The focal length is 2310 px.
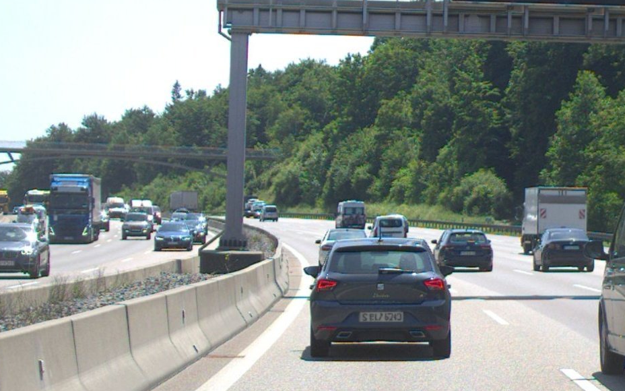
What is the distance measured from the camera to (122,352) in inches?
786

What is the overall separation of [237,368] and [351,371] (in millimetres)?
1233

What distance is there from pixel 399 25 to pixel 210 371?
30591 millimetres

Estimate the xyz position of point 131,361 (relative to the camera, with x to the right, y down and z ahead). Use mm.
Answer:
(-1610, 1467, 20640)

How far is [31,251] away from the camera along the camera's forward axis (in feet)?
226

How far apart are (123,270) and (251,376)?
1192cm

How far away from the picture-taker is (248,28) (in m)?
54.6

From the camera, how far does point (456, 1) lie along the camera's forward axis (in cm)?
5464

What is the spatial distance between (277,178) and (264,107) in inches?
73.3

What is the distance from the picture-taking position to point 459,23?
179ft

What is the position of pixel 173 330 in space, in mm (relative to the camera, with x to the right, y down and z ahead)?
(-1436, 1382, 23882)

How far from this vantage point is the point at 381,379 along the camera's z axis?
2360 centimetres

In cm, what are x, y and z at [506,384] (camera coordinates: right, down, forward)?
(190, 184, 2262)

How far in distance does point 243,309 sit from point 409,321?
7685 millimetres

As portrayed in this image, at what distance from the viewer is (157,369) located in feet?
70.9

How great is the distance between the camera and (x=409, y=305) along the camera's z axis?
25.7m

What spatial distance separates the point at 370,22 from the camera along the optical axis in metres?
54.7

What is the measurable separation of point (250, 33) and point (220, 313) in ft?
87.7
